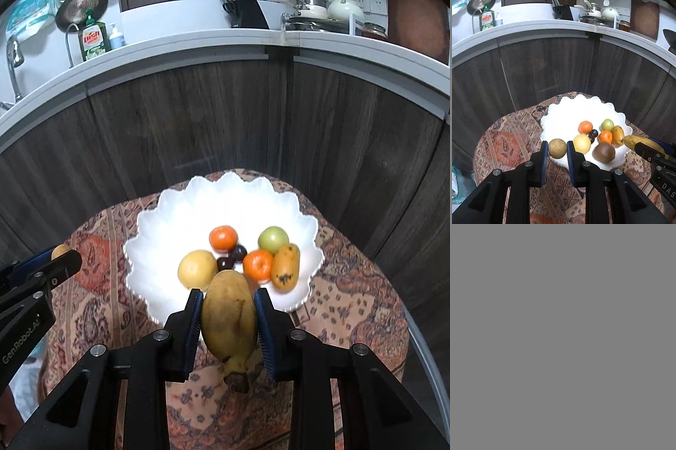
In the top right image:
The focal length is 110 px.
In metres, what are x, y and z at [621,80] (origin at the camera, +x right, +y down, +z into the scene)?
(0.265, -0.148, 0.424)

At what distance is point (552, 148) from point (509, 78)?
35.2 cm

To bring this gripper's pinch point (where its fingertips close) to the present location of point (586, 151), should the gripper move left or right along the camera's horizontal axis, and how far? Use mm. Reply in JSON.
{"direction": "right", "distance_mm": 72}

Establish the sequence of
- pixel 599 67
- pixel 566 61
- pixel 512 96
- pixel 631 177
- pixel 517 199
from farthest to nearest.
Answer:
pixel 599 67 → pixel 566 61 → pixel 512 96 → pixel 631 177 → pixel 517 199

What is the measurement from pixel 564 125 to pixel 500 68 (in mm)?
304

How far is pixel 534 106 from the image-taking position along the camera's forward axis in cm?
43.8

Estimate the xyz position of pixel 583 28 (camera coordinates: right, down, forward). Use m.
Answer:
(0.093, -0.368, 0.352)

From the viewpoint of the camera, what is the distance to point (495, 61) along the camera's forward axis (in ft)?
0.899

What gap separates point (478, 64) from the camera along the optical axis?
0.784 ft

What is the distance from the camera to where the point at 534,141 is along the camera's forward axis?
31.9 cm

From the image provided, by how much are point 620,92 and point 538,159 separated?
1.626ft

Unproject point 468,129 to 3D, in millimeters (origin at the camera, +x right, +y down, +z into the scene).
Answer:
(-442, 77, 339)

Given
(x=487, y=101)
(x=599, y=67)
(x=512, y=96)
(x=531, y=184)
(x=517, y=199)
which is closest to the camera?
(x=517, y=199)

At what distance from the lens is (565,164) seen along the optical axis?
0.727 feet

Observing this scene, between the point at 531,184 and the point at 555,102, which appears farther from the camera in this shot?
the point at 555,102

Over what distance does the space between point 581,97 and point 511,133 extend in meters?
0.284

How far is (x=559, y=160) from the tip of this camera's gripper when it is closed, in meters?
0.121

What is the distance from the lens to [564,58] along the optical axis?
0.433 metres

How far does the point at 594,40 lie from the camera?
440mm

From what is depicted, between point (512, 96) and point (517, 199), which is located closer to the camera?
point (517, 199)

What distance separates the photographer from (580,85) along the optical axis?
2.022 ft

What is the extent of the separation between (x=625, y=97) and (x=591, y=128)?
26.2cm

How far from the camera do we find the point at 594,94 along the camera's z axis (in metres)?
0.617

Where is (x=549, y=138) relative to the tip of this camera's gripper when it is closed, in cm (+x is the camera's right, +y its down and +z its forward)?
(-3.1, 3.3, 15.7)

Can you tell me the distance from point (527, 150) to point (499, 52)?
0.335 metres

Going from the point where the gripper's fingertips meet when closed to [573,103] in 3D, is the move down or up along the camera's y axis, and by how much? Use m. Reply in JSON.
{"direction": "up", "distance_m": 0.071}
